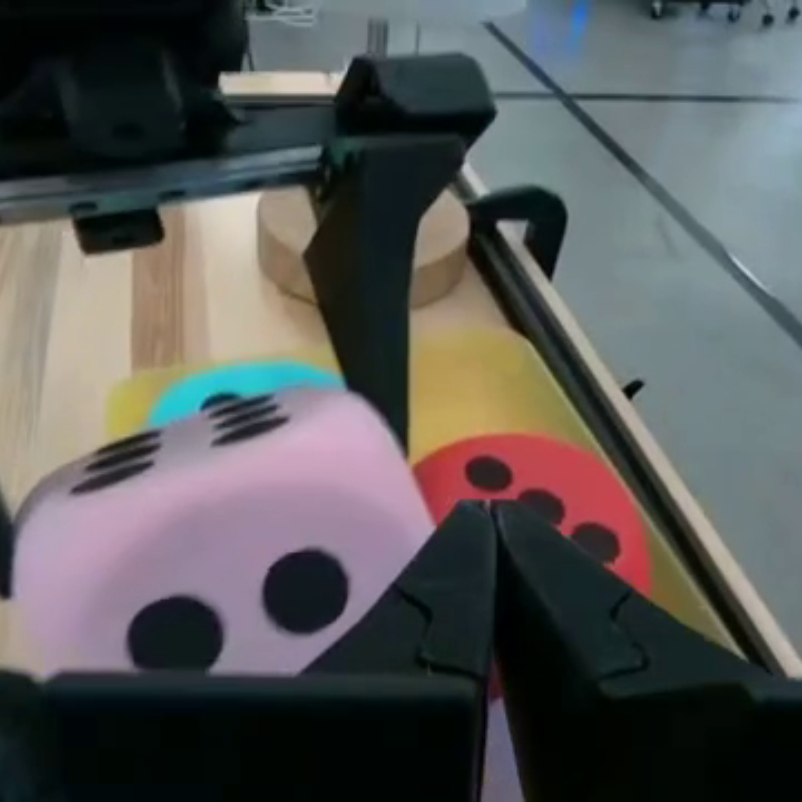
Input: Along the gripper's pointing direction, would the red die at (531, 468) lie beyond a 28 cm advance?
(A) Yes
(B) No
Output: (B) No
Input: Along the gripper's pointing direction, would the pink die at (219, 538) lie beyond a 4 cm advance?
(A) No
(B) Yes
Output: (A) No
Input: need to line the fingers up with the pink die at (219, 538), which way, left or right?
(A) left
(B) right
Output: (A) left
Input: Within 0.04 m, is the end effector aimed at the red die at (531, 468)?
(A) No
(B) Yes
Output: (A) No
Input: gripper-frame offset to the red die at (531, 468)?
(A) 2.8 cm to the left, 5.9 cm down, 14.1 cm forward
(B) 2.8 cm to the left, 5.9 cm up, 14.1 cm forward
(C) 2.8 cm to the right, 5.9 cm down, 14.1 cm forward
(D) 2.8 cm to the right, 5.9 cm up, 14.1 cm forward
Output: (C) 2.8 cm to the right, 5.9 cm down, 14.1 cm forward
